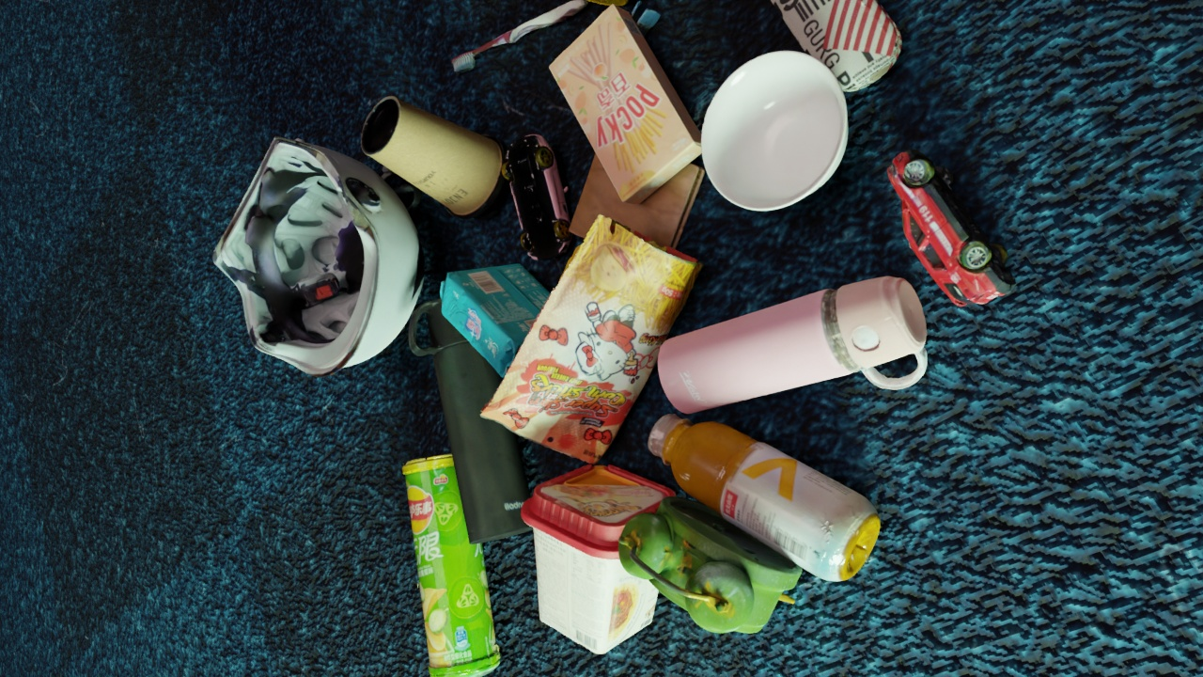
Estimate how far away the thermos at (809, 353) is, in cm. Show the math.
Opposite edges: (656, 362), (926, 331)
True span across the line of sight ≈ 20.8 cm
Span in the image = sqrt((926 - 656)^2 + (362 - 331)^2) = 272 px
Focal length ≈ 860 px
Depth = focal length * true span / span in the image = 860 * 20.8 / 272 = 65.8 cm
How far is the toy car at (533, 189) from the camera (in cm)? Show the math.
Opposite edges: (523, 135), (553, 258)
True span across the line of sight ≈ 12.3 cm
Span in the image = sqrt((553 - 523)^2 + (258 - 135)^2) = 127 px
Depth = focal length * true span / span in the image = 860 * 12.3 / 127 = 83.3 cm
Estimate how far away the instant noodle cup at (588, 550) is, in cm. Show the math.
Opposite edges: (598, 465), (598, 654)
True span across the line of sight ≈ 16.2 cm
Span in the image = 654 - 465 = 189 px
Depth = focal length * true span / span in the image = 860 * 16.2 / 189 = 73.7 cm
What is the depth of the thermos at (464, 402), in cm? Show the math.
Opposite edges: (435, 301), (509, 536)
True span across the line of sight ≈ 24.4 cm
Span in the image = sqrt((509 - 435)^2 + (536 - 301)^2) = 246 px
Depth = focal length * true span / span in the image = 860 * 24.4 / 246 = 85.3 cm
